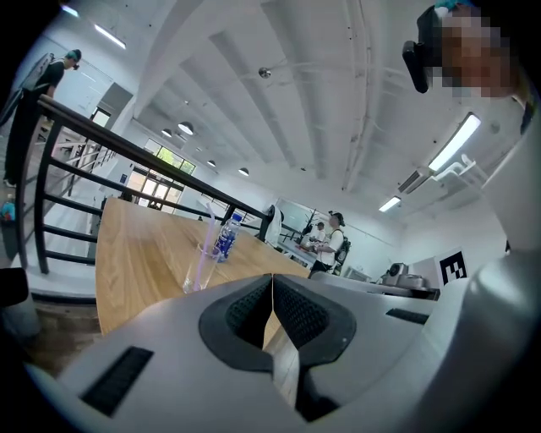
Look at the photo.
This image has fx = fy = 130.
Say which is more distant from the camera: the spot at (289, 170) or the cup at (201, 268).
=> the spot at (289, 170)
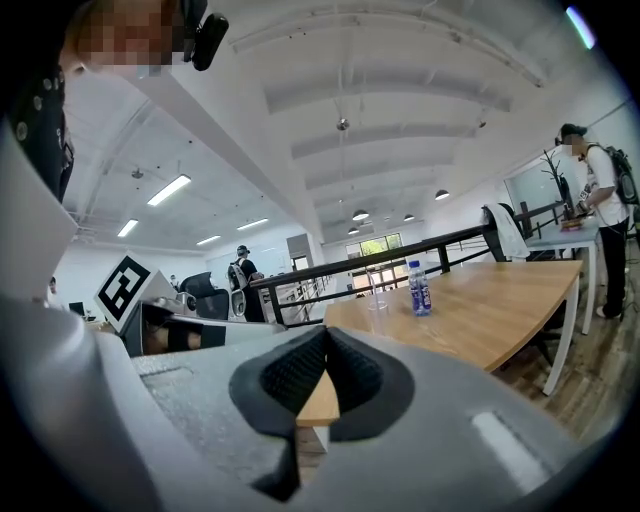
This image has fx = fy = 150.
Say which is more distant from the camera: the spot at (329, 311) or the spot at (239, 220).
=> the spot at (239, 220)
